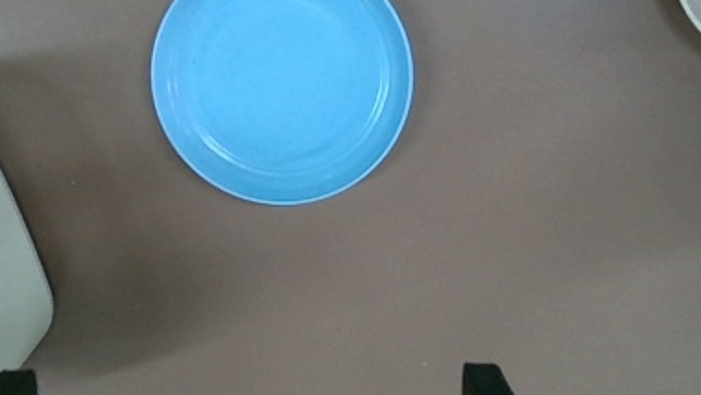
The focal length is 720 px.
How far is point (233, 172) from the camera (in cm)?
56.7
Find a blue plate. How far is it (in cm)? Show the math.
Pixel: (281, 58)
Opposite edges: (152, 75), (412, 75)
Apparent size = 412 − 152 = 260 px
Actual size ≈ 19.9 cm
Distance from the camera = focal length × actual size ÷ apparent size = 720 × 19.9 ÷ 260 = 55.1 cm
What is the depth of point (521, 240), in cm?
58.9
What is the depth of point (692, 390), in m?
0.612
